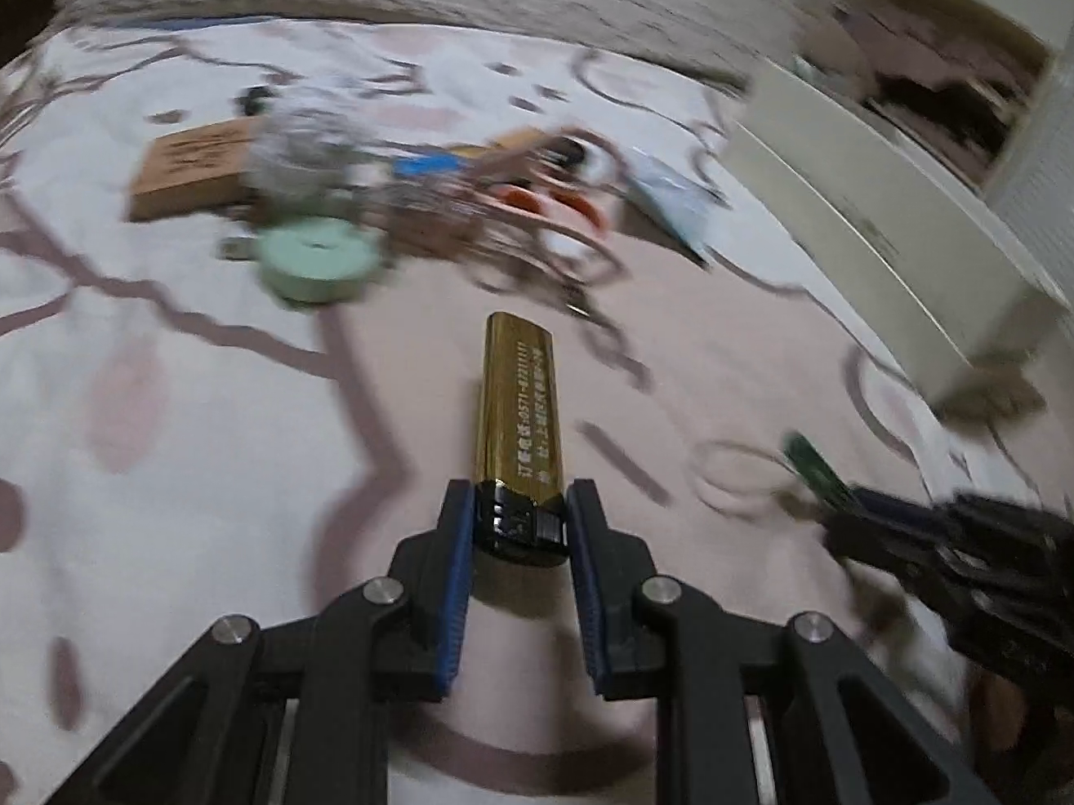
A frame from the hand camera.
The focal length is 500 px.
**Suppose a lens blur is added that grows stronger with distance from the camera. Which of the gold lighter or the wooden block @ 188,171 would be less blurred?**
The gold lighter.

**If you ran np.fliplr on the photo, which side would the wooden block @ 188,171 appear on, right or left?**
Right.

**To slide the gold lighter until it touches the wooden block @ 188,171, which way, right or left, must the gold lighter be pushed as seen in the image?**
Left.

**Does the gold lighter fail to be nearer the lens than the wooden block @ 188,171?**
No.

